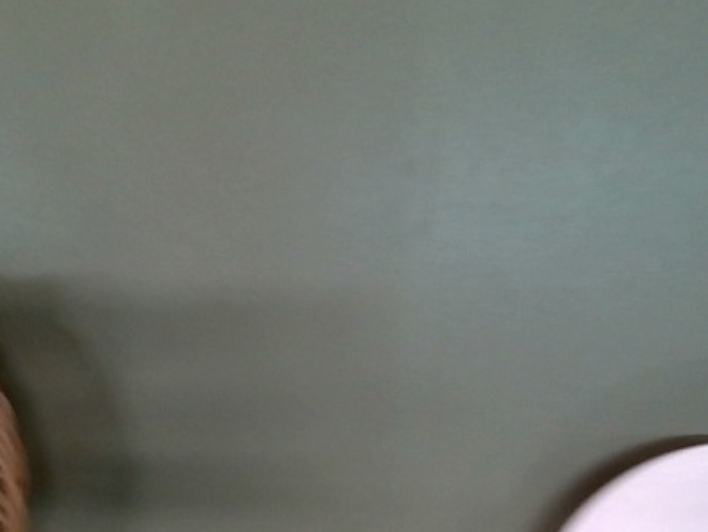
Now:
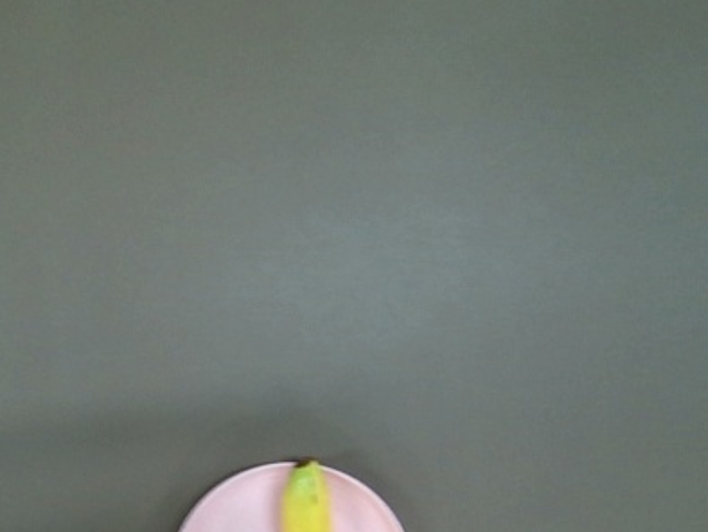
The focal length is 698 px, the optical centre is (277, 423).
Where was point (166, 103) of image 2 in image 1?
out of view
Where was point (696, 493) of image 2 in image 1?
out of view
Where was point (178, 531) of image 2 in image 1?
[549, 512]
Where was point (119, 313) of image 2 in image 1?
[526, 170]
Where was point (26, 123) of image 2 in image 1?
out of view
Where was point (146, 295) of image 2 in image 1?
[576, 144]
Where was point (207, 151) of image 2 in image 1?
out of view
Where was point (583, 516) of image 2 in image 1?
out of view
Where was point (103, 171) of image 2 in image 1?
out of view
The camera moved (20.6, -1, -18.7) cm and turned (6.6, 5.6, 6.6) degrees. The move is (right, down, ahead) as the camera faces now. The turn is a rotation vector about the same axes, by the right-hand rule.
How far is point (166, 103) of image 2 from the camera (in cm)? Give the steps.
In image 1: out of view, so can't triangulate
Depth by eye ≈ 54.3 cm
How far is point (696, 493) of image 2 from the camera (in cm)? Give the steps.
In image 1: out of view, so can't triangulate
Depth by eye ≈ 58.4 cm
